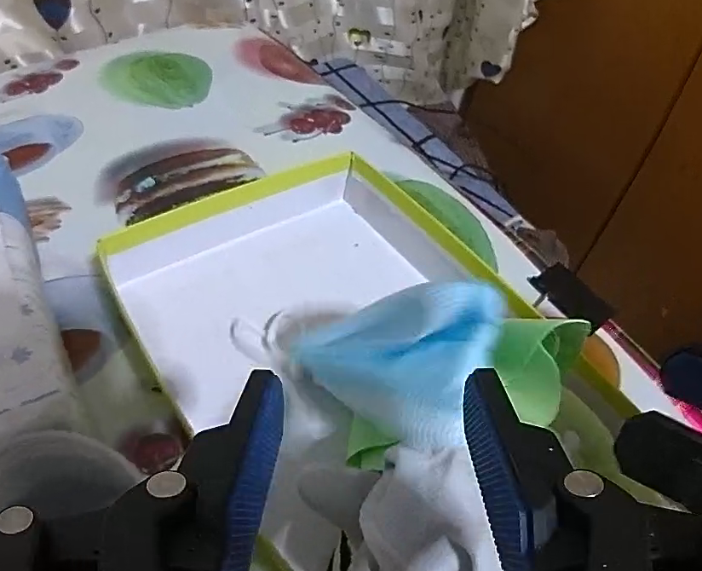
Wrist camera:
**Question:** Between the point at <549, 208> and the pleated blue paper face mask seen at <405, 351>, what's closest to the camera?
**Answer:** pleated blue paper face mask seen at <405, 351>

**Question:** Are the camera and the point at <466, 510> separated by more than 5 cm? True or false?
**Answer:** true

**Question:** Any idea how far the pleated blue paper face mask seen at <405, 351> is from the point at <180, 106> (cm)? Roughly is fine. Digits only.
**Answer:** 27

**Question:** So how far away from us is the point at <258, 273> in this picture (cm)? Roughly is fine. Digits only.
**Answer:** 26

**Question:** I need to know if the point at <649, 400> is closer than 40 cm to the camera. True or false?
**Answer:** true

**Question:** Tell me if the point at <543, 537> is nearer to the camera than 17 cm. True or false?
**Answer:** true

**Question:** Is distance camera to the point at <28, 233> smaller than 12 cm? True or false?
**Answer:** false

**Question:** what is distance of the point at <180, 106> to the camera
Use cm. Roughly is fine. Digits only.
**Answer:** 35

